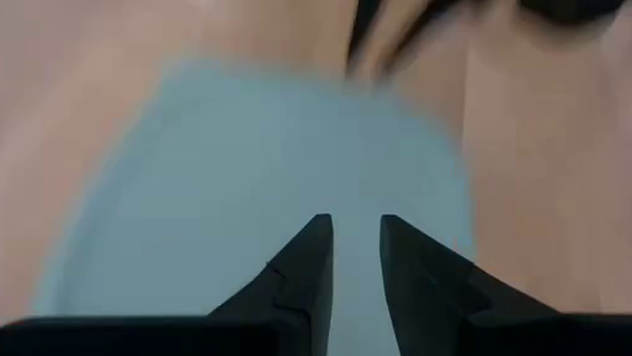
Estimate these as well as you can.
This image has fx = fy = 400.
The range from the camera to the spot at (122, 158) is 0.253 m.
The picture puts the spot at (414, 334) at a depth of 0.080 m.
The estimated depth of the spot at (481, 160) from the camera is 0.279 m.
The estimated distance from the spot at (414, 334) to the spot at (122, 158) is 0.228 m.
The distance between the camera and the spot at (74, 299) comes out to 0.202 m.
